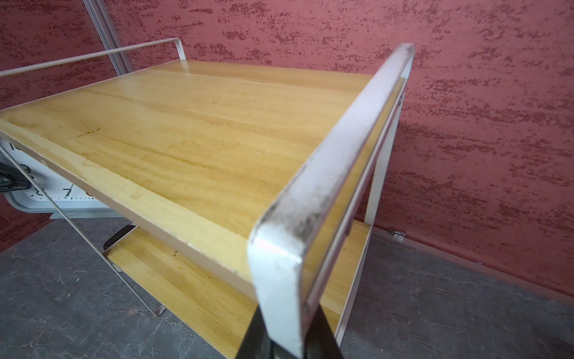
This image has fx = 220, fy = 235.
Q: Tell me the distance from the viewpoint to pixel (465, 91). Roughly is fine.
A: 30 centimetres
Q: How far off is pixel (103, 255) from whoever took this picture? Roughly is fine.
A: 28 centimetres
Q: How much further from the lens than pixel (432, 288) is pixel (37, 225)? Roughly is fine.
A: 19 centimetres
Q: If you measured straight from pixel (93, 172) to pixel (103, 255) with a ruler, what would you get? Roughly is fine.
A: 25 centimetres
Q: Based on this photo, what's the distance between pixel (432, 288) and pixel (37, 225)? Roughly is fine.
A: 94 centimetres
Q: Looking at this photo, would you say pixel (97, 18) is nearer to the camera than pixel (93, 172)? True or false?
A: false
